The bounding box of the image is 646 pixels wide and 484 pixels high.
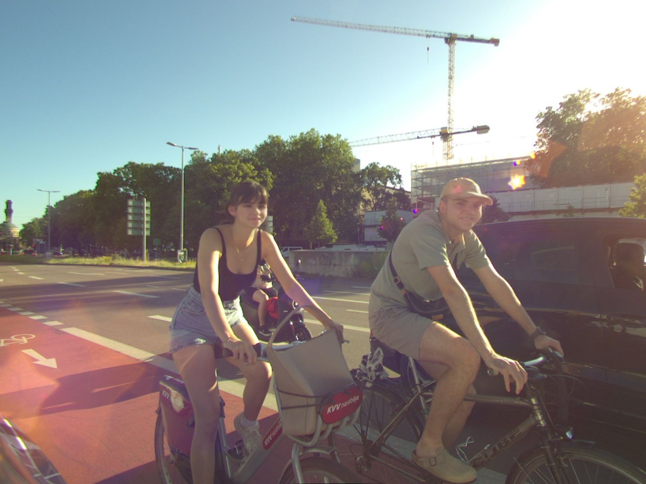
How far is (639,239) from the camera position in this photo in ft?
10.5

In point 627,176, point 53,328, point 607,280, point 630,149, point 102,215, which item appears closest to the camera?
point 607,280

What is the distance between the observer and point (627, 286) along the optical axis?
253cm

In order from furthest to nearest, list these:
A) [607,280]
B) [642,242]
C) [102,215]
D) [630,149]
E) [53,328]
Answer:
1. [102,215]
2. [630,149]
3. [53,328]
4. [642,242]
5. [607,280]

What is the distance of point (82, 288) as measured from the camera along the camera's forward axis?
52.1 ft

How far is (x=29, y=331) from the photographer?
752 cm

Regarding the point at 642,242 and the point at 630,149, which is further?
the point at 630,149

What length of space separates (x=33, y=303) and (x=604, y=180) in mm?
54771

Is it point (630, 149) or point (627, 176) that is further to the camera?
point (627, 176)

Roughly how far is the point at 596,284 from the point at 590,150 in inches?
2194

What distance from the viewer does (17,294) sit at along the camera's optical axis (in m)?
13.9

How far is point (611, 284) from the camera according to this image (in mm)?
2665

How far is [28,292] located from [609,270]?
17.2m

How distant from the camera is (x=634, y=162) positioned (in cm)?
4620

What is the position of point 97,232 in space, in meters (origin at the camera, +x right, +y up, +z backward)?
(-42.83, 1.78, -78.57)

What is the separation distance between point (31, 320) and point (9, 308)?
2652 millimetres

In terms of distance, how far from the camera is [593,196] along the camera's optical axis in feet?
137

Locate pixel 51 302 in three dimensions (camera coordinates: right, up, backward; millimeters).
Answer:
(-7547, -1649, -11553)

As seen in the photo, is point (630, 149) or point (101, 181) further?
point (101, 181)

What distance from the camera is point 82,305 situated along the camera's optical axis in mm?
10758

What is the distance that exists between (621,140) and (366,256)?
57069mm

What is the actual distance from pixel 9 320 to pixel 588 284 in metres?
10.6

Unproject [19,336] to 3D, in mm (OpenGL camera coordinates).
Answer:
(-5201, -1576, -7140)
